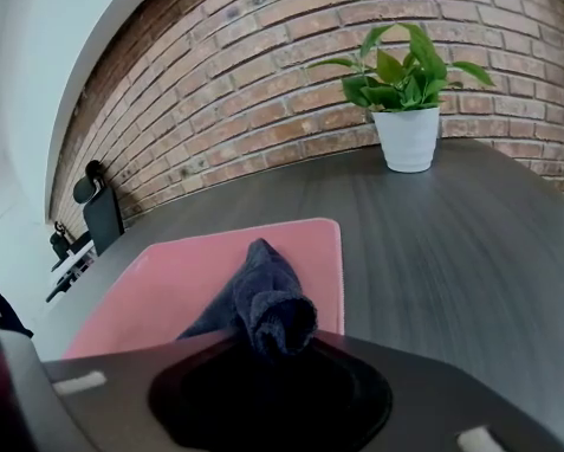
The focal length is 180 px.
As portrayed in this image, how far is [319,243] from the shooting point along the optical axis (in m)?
0.185

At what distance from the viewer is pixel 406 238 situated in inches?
5.97

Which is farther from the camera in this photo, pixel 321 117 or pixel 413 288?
pixel 321 117

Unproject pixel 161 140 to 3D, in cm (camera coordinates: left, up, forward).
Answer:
(43.0, 31.7, 53.7)

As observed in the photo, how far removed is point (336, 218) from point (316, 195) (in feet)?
0.254

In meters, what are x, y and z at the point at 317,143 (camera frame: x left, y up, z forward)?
(-0.094, 0.217, 0.447)

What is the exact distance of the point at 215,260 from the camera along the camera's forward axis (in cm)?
21.7

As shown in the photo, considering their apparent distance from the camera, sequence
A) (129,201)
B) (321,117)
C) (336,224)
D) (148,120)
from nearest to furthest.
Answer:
(336,224)
(321,117)
(148,120)
(129,201)

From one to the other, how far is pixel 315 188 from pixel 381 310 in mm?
232

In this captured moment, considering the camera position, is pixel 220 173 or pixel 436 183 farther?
pixel 220 173

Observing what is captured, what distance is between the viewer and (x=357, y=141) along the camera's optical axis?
0.417 metres

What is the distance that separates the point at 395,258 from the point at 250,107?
0.485 metres

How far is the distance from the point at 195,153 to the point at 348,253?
585 mm

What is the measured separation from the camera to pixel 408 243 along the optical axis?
146 mm

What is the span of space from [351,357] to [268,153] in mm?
511

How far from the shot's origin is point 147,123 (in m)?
0.507

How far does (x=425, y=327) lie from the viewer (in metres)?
0.086

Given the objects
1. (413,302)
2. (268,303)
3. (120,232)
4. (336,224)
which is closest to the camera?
(268,303)

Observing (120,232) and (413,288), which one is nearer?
(413,288)

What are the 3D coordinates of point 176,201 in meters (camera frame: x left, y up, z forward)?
(0.413, 0.100, 0.637)

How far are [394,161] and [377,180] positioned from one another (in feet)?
0.154

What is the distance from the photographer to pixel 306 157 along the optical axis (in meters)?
0.476

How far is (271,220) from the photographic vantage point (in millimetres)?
261
